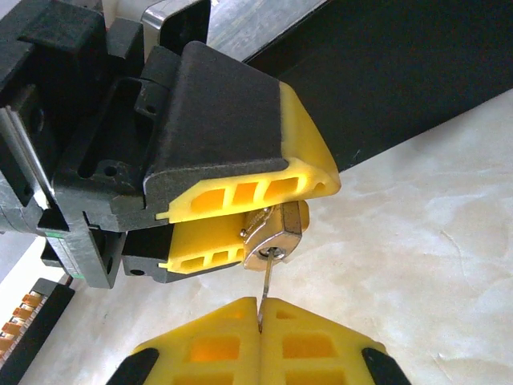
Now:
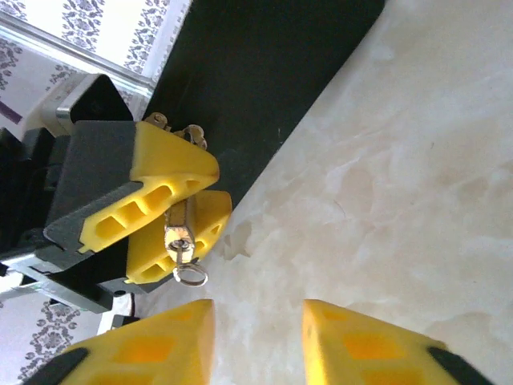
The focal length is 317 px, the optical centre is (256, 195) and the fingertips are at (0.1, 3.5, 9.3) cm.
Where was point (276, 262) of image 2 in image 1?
[334, 279]
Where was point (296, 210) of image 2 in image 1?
[373, 227]
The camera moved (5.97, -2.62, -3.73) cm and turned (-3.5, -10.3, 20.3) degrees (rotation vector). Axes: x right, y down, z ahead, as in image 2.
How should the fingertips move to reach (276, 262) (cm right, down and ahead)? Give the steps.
Same point in image 1: (334, 279)
Lens distortion: small
With the camera's turn undone = (334, 279) rotated by (3.5, 10.3, -20.3) degrees = (419, 220)
Parallax in x = 419 - 276 = 143 px
Pixels from centre = 419 - 256 = 163 px
Depth = (focal length · move right - pixels from centre · move ahead) / parallax = (317 · 5.97 - 163 · (-3.73)) / 143 = (1892.49 - (-607.99)) / 143 = 2500.48 / 143 = 17.5 cm
Right of the camera = (x - centre x) · depth / focal length = (276 - 256) · 17.5 / 317 = 1.1 cm
Down from the camera = (y - centre y) · depth / focal length = (262 - 195) · 17.5 / 317 = 3.7 cm
Offset = (right, down, depth) - fingertips = (1.1, 3.7, 17.5) - (0.1, 3.5, 9.3) = (1.0, 0.2, 8.2) cm
Between the fingers? no
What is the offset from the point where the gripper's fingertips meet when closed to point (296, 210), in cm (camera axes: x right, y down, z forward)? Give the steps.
Same point in image 1: (373, 227)
Lens distortion: small
With the camera's turn undone = (373, 227) rotated by (3.5, 10.3, -20.3) degrees = (443, 153)
Parallax in x = 443 - 296 = 147 px
Pixels from centre = 443 - 256 = 187 px
Depth = (focal length · move right - pixels from centre · move ahead) / parallax = (317 · 5.97 - 187 · (-3.73)) / 147 = (1892.49 - (-697.51)) / 147 = 2590 / 147 = 17.6 cm
Right of the camera = (x - centre x) · depth / focal length = (296 - 256) · 17.6 / 317 = 2.2 cm
Down from the camera = (y - centre y) · depth / focal length = (210 - 195) · 17.6 / 317 = 0.8 cm
Offset = (right, down, depth) - fingertips = (2.2, 0.8, 17.6) - (0.1, 3.5, 9.3) = (2.1, -2.7, 8.3) cm
Between the fingers? no
